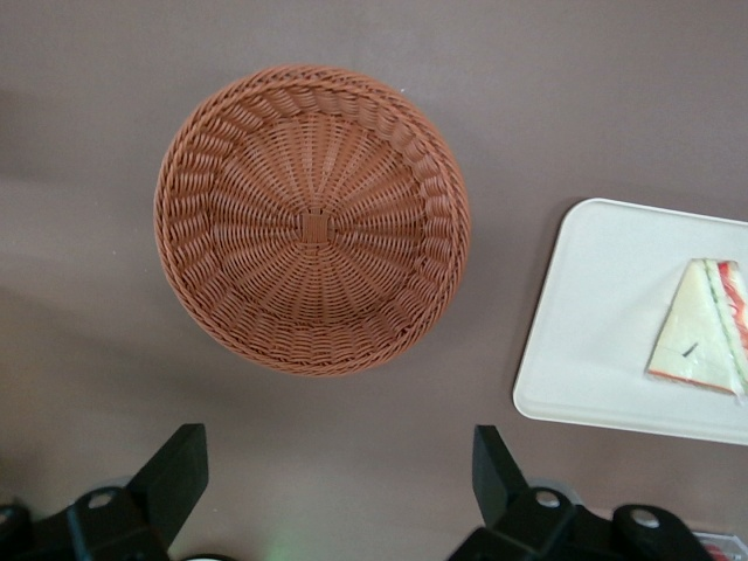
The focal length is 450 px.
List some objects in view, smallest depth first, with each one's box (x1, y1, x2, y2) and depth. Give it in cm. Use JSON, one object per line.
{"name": "brown wicker basket", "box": [154, 65, 470, 375], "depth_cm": 45.6}
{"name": "white rectangular tray", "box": [514, 199, 748, 445], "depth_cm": 49.0}
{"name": "wrapped sandwich", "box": [647, 258, 748, 396], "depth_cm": 51.7}

